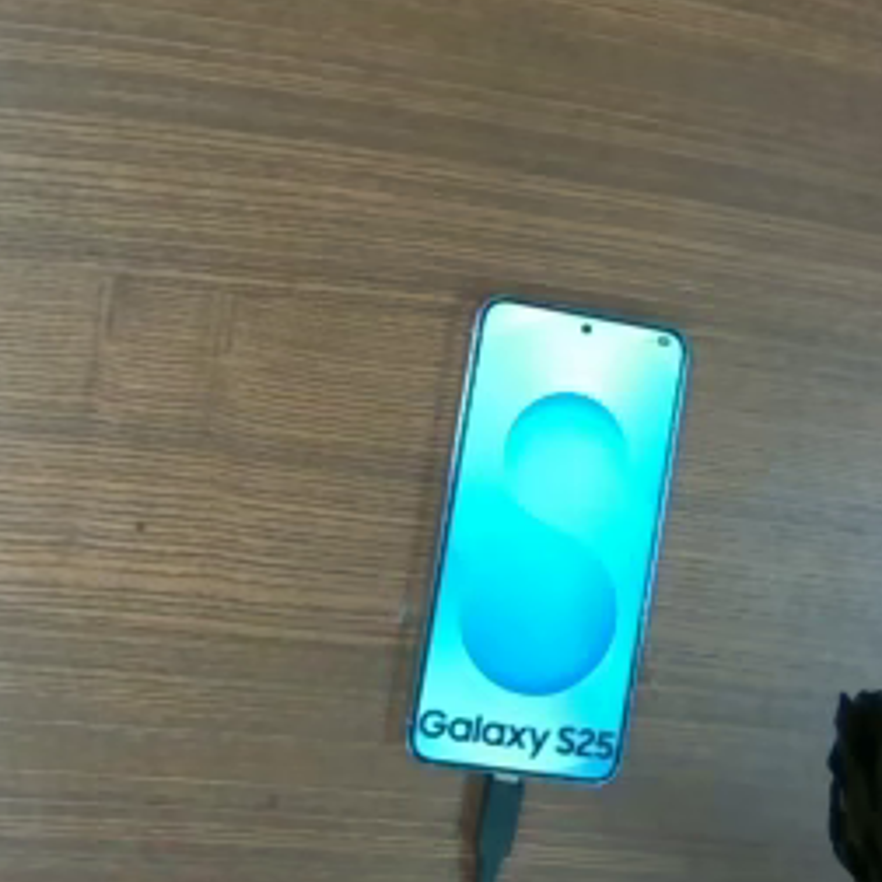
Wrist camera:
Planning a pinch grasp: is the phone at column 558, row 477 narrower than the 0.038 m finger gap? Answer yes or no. no
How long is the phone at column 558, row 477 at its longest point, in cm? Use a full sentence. In real life, the phone at column 558, row 477 is about 14.5 cm long.
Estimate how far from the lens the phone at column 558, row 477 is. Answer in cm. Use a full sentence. Along the camera's viewing axis, the phone at column 558, row 477 is 35.5 cm out.
